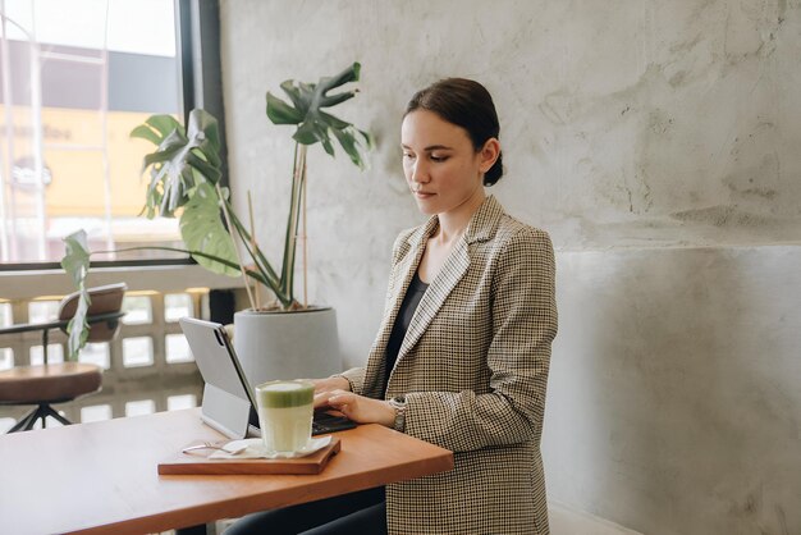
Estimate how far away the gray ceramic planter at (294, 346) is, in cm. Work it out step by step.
Edges: (233, 345), (340, 345)
Actual size ≈ 37.9 cm
Size in pixels = 340 - 233 = 107 px
Focal length ≈ 740 px
Depth = focal length × actual size / size in pixels = 740 × 37.9 / 107 = 262.1 cm
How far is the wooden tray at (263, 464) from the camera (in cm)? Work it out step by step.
Edges: (157, 467), (336, 454)
Actual size ≈ 24.7 cm
Size in pixels = √((336 - 157)² + (467 - 454)²) = 179 px
Depth = focal length × actual size / size in pixels = 740 × 24.7 / 179 = 102.1 cm
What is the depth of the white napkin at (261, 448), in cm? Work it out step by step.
Edges: (213, 451), (328, 446)
Actual size ≈ 16.5 cm
Size in pixels = √((328 - 213)² + (451 - 446)²) = 115 px
Depth = focal length × actual size / size in pixels = 740 × 16.5 / 115 = 106.2 cm
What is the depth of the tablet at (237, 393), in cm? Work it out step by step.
Edges: (179, 318), (331, 432)
Actual size ≈ 32.3 cm
Size in pixels = √((331 - 179)² + (432 - 318)²) = 190 px
Depth = focal length × actual size / size in pixels = 740 × 32.3 / 190 = 125.8 cm
